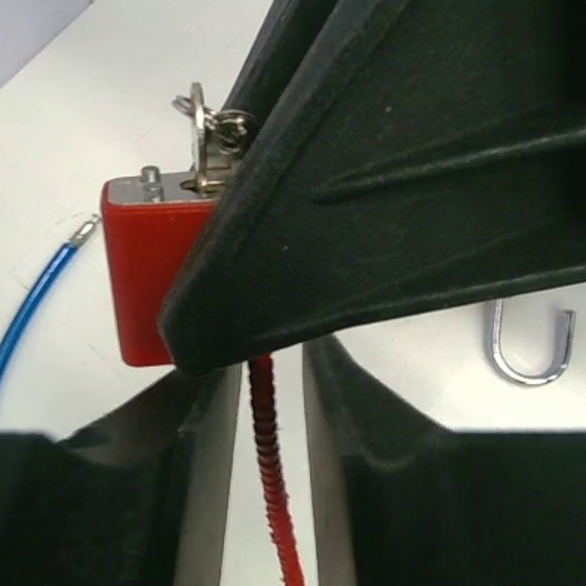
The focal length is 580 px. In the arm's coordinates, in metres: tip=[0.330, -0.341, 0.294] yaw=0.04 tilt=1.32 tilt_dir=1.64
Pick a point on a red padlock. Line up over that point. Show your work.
Red padlock: pixel (153, 218)
Where the gripper would land: (269, 328)
Offset right in the picture: about -0.009 m
Offset up in the picture: about -0.005 m (as if seen from straight overhead; perspective puts the point's pixel above the landing spot)
Picture right, in the arm's axes = (cos(yaw), sin(yaw)) = (cos(0.04), sin(0.04)) = (0.999, 0.040)
Picture up, in the arm's axes = (-sin(yaw), cos(yaw)) = (-0.040, 0.999)
Move = offset right * picture right + offset up * picture up = -0.009 * (0.999, 0.040) + (-0.005) * (-0.040, 0.999) = (-0.009, -0.005) m
Target = tip + move = (0.330, -0.341) + (-0.009, -0.005) = (0.321, -0.346) m
Distance to move = sqrt((-0.009)^2 + (-0.005)^2) = 0.010 m
Lined up already (within 0.02 m)? 0.010 < 0.02, so yes
